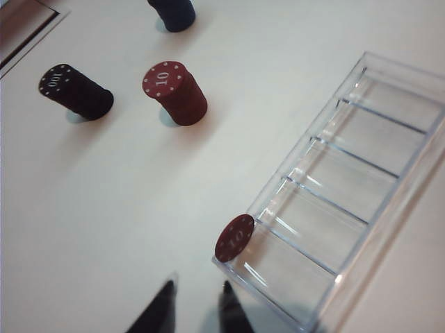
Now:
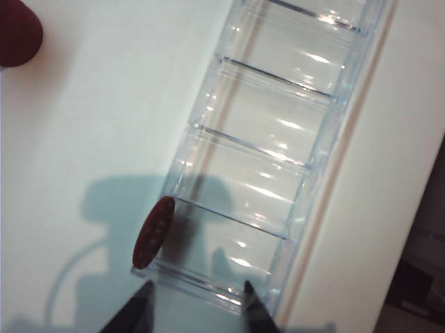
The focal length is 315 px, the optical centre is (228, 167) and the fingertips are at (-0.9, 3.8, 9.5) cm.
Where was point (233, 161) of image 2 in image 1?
[306, 208]
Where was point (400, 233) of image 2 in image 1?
out of view
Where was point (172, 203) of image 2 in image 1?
[252, 222]
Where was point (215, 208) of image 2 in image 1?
[286, 238]
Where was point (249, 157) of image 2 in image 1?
[319, 210]
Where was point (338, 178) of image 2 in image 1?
[395, 242]
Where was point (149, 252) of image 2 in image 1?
[227, 251]
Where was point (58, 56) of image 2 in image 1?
[210, 124]
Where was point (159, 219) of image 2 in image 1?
[240, 226]
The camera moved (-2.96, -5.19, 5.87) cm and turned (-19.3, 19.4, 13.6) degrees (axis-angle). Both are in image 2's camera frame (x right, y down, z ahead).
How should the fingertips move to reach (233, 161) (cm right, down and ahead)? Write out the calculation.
Same point in image 1: (306, 208)
Lens distortion: small
Corrected for the turn = (306, 208) rotated by (19.3, -19.4, -13.6) degrees = (193, 94)
Disparity in y = 94 - 161 = -67 px
Pixels from centre = 94 - 167 = -73 px
Depth = (focal length × move down - pixels from centre × move ahead) / disparity = (315 × (-5.19) - (-73) × 5.87) / (-67) = (-1634.85 - (-428.51)) / (-67) = -1206.34 / (-67) = 18.0 cm
Right of the camera = (x - centre x) × depth / focal length = (233 - 228) × 18.0 / 315 = 0.3 cm
Down from the camera = (y - centre y) × depth / focal length = (161 - 167) × 18.0 / 315 = -0.3 cm
From the fingertips = (right, down, depth) - fingertips = (0.3, -0.3, 18.0) - (-0.9, 3.8, 9.5) = (1.2, -4.1, 8.5) cm
Between the fingers? no
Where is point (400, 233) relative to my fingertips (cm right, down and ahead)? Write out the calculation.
Same point in image 1: out of view, so can't triangulate
Depth ≈ 18.0 cm
Right of the camera = (x - centre x) × depth / focal length = (400 - 228) × 18.0 / 315 = 9.8 cm
Down from the camera = (y - centre y) × depth / focal length = (233 - 167) × 18.0 / 315 = 3.8 cm
From the fingertips = (right, down, depth) - fingertips = (9.8, 3.8, 18.0) - (-0.9, 3.8, 9.5) = (10.7, 0.0, 8.5) cm
Between the fingers? no
